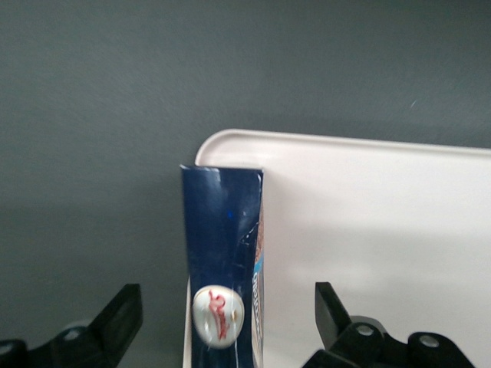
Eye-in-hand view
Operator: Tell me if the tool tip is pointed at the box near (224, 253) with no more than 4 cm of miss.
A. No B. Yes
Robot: B
